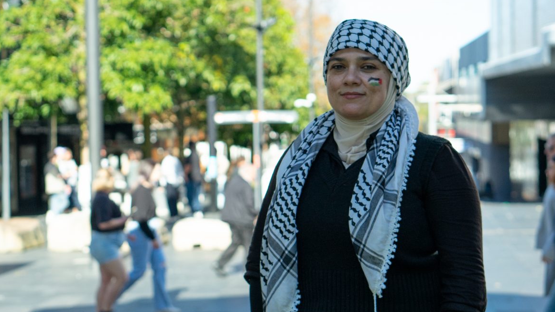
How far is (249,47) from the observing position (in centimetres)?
2786

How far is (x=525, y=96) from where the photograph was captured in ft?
116

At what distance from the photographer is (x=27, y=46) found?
19.7 m

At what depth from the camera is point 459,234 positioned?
2.49 meters

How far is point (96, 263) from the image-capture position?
12586 mm

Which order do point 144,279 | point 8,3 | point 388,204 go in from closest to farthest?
point 388,204 → point 144,279 → point 8,3

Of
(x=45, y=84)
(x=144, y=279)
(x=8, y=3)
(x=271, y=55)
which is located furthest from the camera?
(x=271, y=55)

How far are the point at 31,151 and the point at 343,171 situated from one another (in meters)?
27.1

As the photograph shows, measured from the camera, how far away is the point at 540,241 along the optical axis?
7126mm

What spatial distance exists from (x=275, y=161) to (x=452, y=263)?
23.8 m

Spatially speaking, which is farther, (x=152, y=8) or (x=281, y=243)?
(x=152, y=8)

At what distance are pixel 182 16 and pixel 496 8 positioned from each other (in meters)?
18.7

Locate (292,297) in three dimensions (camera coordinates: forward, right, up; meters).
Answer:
(2.64, 0.04, -0.42)

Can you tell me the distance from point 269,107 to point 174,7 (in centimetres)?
1068

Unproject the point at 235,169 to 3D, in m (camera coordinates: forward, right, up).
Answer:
(13.61, -0.63, -0.20)

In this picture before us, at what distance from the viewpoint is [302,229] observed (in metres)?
2.65

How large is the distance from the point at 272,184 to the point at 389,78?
0.53 meters

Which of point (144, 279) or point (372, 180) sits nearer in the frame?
point (372, 180)

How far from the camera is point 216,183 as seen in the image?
879 inches

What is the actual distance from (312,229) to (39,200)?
2727cm

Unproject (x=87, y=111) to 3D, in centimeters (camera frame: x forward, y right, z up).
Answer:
(1234, -260, 61)

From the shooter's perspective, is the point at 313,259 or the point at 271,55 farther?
the point at 271,55

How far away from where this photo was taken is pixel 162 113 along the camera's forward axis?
30.4 m
